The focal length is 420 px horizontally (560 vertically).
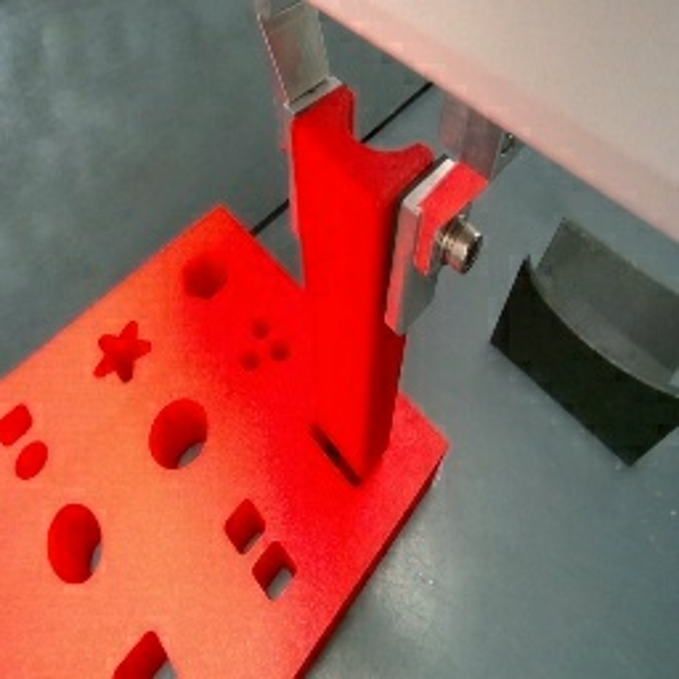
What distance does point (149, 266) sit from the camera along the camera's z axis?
31.2 centimetres

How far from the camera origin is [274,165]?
1.295 ft

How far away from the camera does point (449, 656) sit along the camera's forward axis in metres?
0.247

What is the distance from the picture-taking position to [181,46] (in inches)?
13.50

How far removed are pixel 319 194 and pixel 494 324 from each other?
0.846ft

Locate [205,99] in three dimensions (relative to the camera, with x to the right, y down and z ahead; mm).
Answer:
(-109, -157, 356)

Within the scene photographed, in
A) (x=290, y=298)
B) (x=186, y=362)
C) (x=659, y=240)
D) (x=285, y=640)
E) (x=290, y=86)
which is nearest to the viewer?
(x=290, y=86)

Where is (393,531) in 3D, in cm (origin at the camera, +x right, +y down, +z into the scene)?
(3.7, 8.4, 24.6)

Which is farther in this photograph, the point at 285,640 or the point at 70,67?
the point at 70,67

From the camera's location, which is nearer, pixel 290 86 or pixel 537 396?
pixel 290 86

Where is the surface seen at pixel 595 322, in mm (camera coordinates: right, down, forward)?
(221, -13, 344)

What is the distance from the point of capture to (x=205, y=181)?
36.1cm

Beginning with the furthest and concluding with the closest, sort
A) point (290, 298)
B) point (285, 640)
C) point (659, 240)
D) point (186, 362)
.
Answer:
point (659, 240) > point (290, 298) > point (186, 362) > point (285, 640)

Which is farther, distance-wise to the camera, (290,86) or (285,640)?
(285,640)

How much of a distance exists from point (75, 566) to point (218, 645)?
0.343 feet

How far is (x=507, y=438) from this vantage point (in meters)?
0.307

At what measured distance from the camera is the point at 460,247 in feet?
0.356

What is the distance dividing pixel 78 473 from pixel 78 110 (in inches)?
8.01

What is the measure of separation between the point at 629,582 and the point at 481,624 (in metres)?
0.101

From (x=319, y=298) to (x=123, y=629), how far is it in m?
0.164

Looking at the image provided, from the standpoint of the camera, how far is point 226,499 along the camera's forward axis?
0.237m

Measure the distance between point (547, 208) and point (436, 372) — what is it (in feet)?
0.644

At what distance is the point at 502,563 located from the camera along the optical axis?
0.270 m
